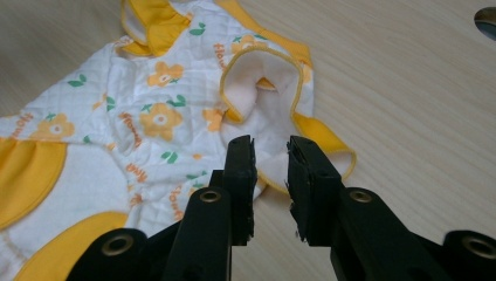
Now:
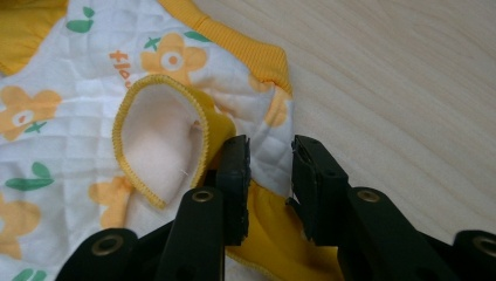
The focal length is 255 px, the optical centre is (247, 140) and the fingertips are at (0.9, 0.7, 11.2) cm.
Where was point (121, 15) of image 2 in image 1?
[219, 26]
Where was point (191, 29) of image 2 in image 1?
[257, 34]
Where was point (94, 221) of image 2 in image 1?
[204, 128]
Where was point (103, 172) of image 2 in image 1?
[208, 104]
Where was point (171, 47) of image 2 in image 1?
[247, 41]
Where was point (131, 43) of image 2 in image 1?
[225, 40]
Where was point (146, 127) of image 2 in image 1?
[233, 80]
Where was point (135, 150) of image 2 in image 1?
[228, 91]
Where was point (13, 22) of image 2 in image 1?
[160, 31]
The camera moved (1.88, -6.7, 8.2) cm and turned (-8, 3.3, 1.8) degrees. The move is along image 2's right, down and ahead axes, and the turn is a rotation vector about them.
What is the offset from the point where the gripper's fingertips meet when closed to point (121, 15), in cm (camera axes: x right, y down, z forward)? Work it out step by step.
Match in image 1: (219, 26)
Lens distortion: small
Without the rotation = (219, 26) rotated by (8, -3.3, -1.8) degrees = (197, -20)
Disparity in x = 197 - 121 = 76 px
Pixels from centre = 197 - 247 = -50 px
Depth = (focal length * move right - pixels from centre * move ahead) / disparity = (255 * 1.88 - (-50) * 8.2) / 76 = (479.4 - (-410)) / 76 = 889.4 / 76 = 11.7 cm
Right of the camera = (x - centre x) * depth / focal length = (121 - 247) * 11.7 / 255 = -5.8 cm
Down from the camera = (y - centre y) * depth / focal length = (15 - 140) * 11.7 / 255 = -5.7 cm
From the fingertips = (right, down, depth) - fingertips = (-5.8, -5.7, 11.7) - (0.9, 0.7, 11.2) = (-6.7, -6.4, 0.5) cm
If I closed now, would that point be between the fingertips? no
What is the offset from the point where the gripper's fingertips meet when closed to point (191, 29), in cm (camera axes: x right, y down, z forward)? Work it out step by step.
Match in image 1: (257, 34)
Lens distortion: small
Without the rotation = (257, 34) rotated by (8, -3.3, -1.8) degrees = (238, -11)
Disparity in x = 238 - 191 = 47 px
Pixels from centre = 238 - 247 = -9 px
Depth = (focal length * move right - pixels from centre * move ahead) / disparity = (255 * 1.88 - (-9) * 8.2) / 47 = (479.4 - (-73.8)) / 47 = 553.2 / 47 = 11.8 cm
Right of the camera = (x - centre x) * depth / focal length = (191 - 247) * 11.8 / 255 = -2.6 cm
Down from the camera = (y - centre y) * depth / focal length = (29 - 140) * 11.8 / 255 = -5.1 cm
From the fingertips = (right, down, depth) - fingertips = (-2.6, -5.1, 11.8) - (0.9, 0.7, 11.2) = (-3.5, -5.8, 0.6) cm
If I closed now, would that point be between the fingertips? no
